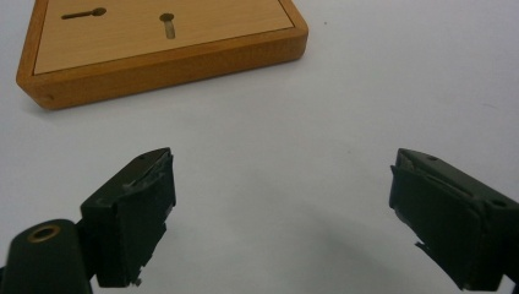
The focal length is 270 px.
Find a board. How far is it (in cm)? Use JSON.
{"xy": [165, 58], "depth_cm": 15.6}
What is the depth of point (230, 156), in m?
0.145
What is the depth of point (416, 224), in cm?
7.9
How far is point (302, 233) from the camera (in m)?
0.124
